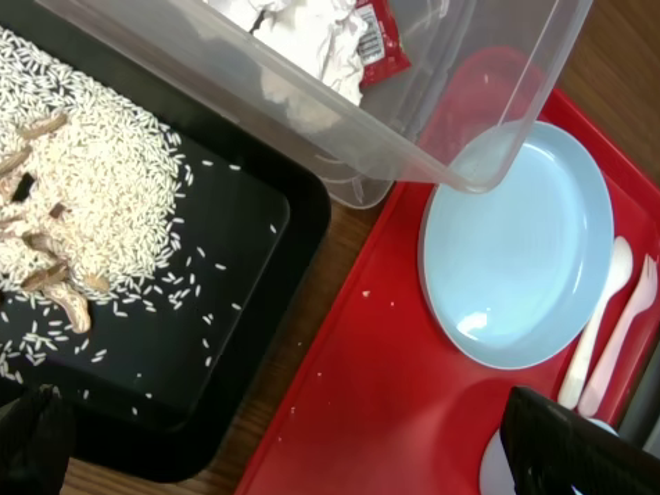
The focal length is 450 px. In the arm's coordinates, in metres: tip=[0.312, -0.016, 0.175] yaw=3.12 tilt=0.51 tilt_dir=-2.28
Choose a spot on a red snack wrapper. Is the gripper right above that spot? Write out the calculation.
Red snack wrapper: at (380, 49)
Spot straight below the gripper: (183, 287)
Error right in the image ≈ 0.122 m
Error up in the image ≈ 0.150 m
Image right, in the arm's axes = (cos(yaw), sin(yaw)) = (cos(3.12), sin(3.12)) = (-1.000, 0.022)
Image up, in the arm's axes = (-sin(yaw), cos(yaw)) = (-0.022, -1.000)
Move = error right × image right + error up × image up = 0.122 × (-1.000, 0.022) + 0.150 × (-0.022, -1.000) = (-0.125, -0.147) m
New position = tip + move = (0.312, -0.016) + (-0.125, -0.147) = (0.187, -0.163) m
Length of the move = √((-0.125)² + (-0.147)²) = 0.193 m
Lined up (within 0.02 m)? 0.193 ≥ 0.02, so no
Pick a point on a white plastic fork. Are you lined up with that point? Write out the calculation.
White plastic fork: at (642, 298)
Spot straight below the gripper: (183, 287)
Error right in the image ≈ 0.403 m
Error up in the image ≈ -0.026 m
Image right, in the arm's axes = (cos(yaw), sin(yaw)) = (cos(3.12), sin(3.12)) = (-1.000, 0.022)
Image up, in the arm's axes = (-sin(yaw), cos(yaw)) = (-0.022, -1.000)
Move = error right × image right + error up × image up = 0.403 × (-1.000, 0.022) + (-0.026) × (-0.022, -1.000) = (-0.402, 0.035) m
New position = tip + move = (0.312, -0.016) + (-0.402, 0.035) = (-0.090, 0.019) m
Length of the move = √((-0.402)² + 0.035²) = 0.404 m
Lined up (within 0.02 m)? 0.404 ≥ 0.02, so no
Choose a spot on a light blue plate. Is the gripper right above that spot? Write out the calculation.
Light blue plate: at (516, 241)
Spot straight below the gripper: (183, 287)
Error right in the image ≈ 0.257 m
Error up in the image ≈ 0.026 m
Image right, in the arm's axes = (cos(yaw), sin(yaw)) = (cos(3.12), sin(3.12)) = (-1.000, 0.022)
Image up, in the arm's axes = (-sin(yaw), cos(yaw)) = (-0.022, -1.000)
Move = error right × image right + error up × image up = 0.257 × (-1.000, 0.022) + 0.026 × (-0.022, -1.000) = (-0.258, -0.020) m
New position = tip + move = (0.312, -0.016) + (-0.258, -0.020) = (0.054, -0.036) m
Length of the move = √((-0.258)² + (-0.020)²) = 0.259 m
Lined up (within 0.02 m)? 0.259 ≥ 0.02, so no
